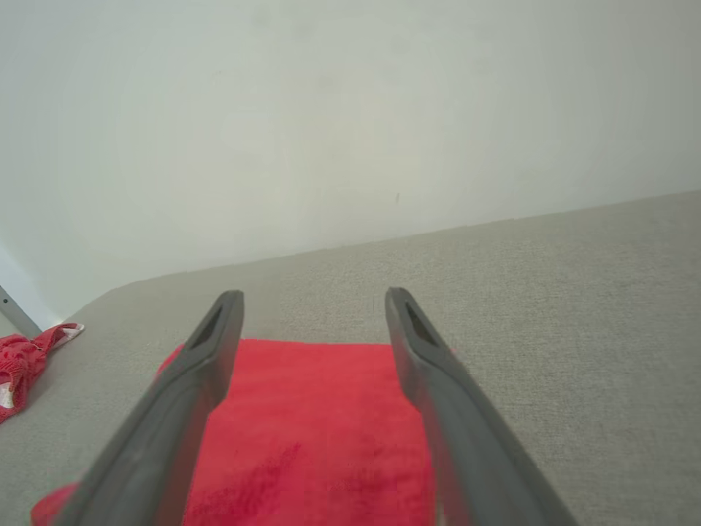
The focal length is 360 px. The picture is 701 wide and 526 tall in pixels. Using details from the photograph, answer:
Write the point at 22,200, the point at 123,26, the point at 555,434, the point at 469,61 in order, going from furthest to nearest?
the point at 22,200
the point at 123,26
the point at 469,61
the point at 555,434

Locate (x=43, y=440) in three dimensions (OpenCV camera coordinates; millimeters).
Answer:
(-292, 168, 301)

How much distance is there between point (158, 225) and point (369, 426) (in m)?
0.716

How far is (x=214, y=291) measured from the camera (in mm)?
454

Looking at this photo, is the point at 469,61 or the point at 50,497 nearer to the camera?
the point at 50,497

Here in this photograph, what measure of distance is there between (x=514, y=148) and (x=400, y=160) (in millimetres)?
152

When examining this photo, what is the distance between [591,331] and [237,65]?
55.9 cm

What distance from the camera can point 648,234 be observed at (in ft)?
0.985

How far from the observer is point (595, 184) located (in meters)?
0.498

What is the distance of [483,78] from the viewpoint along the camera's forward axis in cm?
47.3

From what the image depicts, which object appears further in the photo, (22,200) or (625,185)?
(22,200)

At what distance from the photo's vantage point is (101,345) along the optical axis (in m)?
0.420

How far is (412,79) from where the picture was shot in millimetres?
494

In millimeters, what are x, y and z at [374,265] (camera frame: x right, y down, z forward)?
(25, 3, 391)

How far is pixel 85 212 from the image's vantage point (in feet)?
2.566

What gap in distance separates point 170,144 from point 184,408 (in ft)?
2.244

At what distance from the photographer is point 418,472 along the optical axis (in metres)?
0.163

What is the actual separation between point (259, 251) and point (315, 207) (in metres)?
0.162

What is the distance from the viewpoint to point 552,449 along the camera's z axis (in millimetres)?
177

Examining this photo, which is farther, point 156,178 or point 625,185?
point 156,178

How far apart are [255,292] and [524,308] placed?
281 millimetres

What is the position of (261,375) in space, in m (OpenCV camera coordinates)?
(-0.064, 0.080, 0.246)

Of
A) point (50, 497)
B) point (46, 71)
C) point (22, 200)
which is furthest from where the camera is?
point (22, 200)
